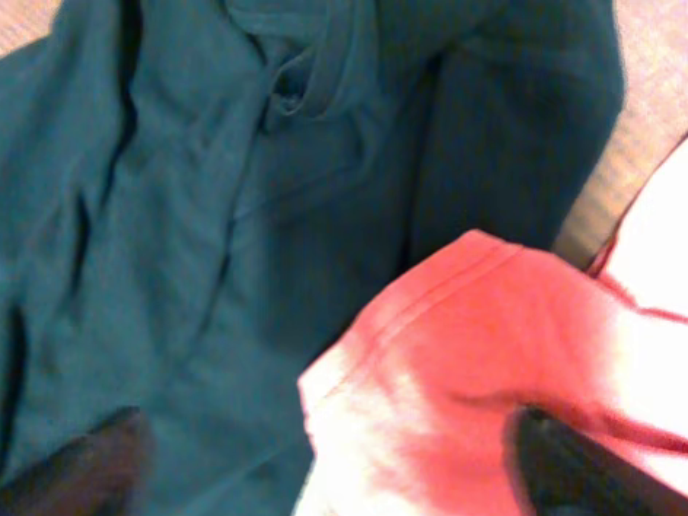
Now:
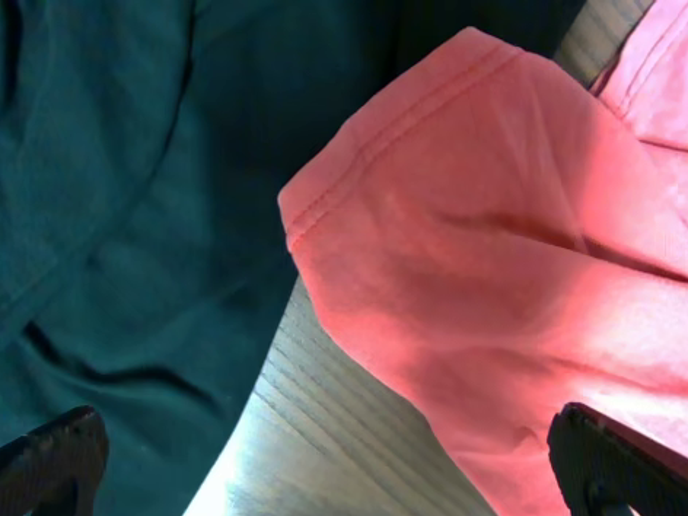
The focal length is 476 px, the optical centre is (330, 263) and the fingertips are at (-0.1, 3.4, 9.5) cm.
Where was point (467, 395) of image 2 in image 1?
out of view
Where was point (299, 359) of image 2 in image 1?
out of view
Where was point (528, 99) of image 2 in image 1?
[531, 288]
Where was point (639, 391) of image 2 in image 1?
out of view
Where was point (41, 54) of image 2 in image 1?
[103, 252]
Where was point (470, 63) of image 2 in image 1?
[474, 259]
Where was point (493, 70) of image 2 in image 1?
[496, 265]
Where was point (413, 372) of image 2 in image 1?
out of view
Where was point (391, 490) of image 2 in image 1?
out of view
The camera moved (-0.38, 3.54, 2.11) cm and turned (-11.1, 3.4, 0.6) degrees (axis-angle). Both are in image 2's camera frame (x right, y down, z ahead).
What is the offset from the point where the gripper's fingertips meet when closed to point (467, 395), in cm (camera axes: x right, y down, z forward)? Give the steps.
Match in image 1: out of view, so can't triangulate
Depth by eye ≈ 22.4 cm
Right of the camera = (x - centre x) × depth / focal length = (467 - 330) × 22.4 / 476 = 6.4 cm
Down from the camera = (y - centre y) × depth / focal length = (395 - 263) × 22.4 / 476 = 6.2 cm
From the fingertips = (right, down, depth) - fingertips = (6.4, 6.2, 22.4) - (-0.1, 3.4, 9.5) = (6.5, 2.8, 12.9) cm
Between the fingers? no
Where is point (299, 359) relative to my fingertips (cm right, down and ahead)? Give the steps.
Match in image 1: out of view, so can't triangulate
Depth by eye ≈ 21.0 cm
Right of the camera = (x - centre x) × depth / focal length = (299 - 330) × 21.0 / 476 = -1.4 cm
Down from the camera = (y - centre y) × depth / focal length = (359 - 263) × 21.0 / 476 = 4.2 cm
From the fingertips = (right, down, depth) - fingertips = (-1.4, 4.2, 21.0) - (-0.1, 3.4, 9.5) = (-1.3, 0.8, 11.5) cm
Between the fingers? no
